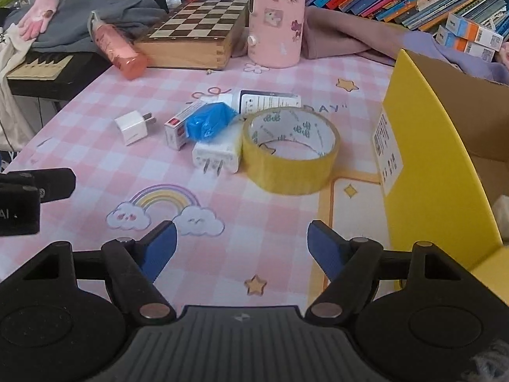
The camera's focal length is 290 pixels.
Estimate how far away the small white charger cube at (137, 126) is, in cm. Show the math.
Actual size ≈ 3.2 cm
Edge pixels: (131, 111), (143, 138)
Size in the image = √((143 - 131)² + (138 - 111)²) = 30 px
Depth = focal length · actual size / size in the image = 290 · 3.2 / 30 = 30.9 cm
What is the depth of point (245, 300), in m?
0.193
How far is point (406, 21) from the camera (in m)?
0.538
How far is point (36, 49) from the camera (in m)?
0.476
